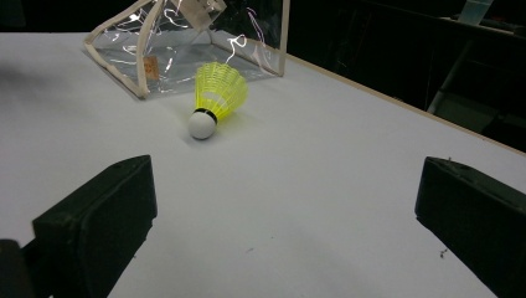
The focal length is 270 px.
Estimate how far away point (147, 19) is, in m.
0.350
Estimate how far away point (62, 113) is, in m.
0.274
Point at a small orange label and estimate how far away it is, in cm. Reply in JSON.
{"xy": [150, 60], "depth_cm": 34.0}
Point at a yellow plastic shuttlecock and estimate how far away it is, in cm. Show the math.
Position in the image: (221, 90)
Edge pixels: (195, 98), (239, 105)
Size in the image = sqrt((239 - 195)**2 + (105 - 98)**2) = 45 px
Real size ~ 5.0 cm
Depth = focal length * real size / size in the image = 270 * 5.0 / 45 = 30.0 cm
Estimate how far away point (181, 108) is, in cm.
32.2
